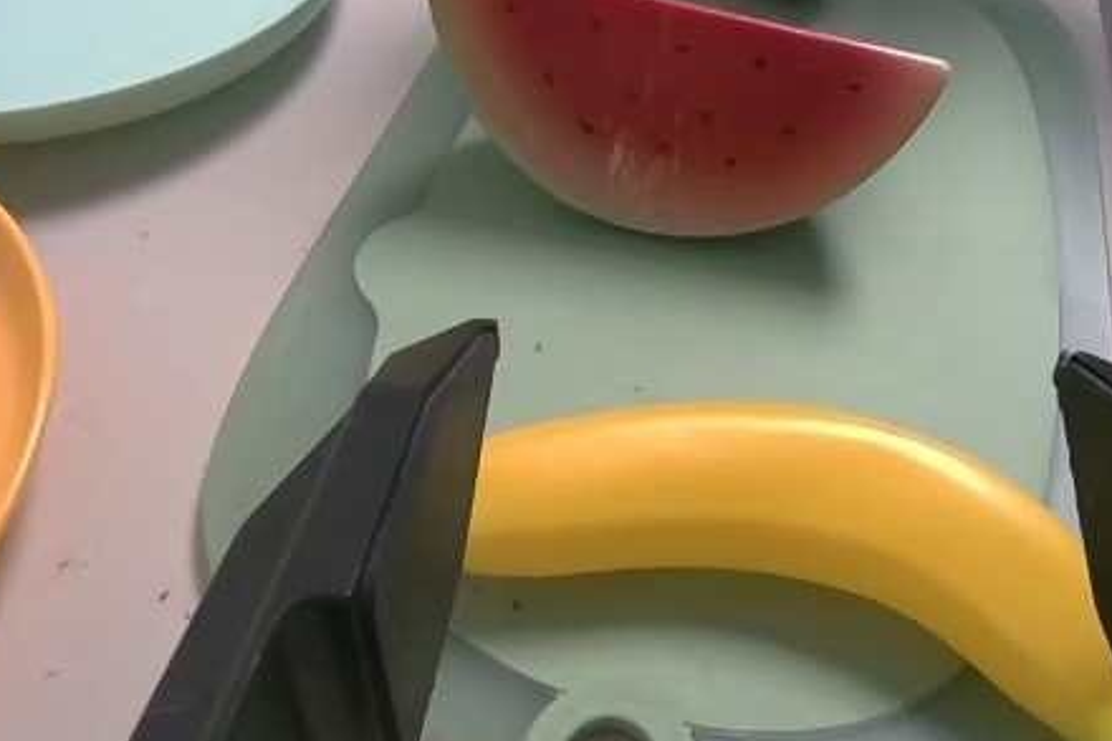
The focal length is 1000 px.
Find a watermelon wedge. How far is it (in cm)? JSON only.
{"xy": [663, 115], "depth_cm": 25.0}
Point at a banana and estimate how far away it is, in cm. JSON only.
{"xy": [850, 504], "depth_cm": 19.7}
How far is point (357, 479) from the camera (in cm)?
9.0
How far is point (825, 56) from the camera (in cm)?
23.7
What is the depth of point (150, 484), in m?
0.222
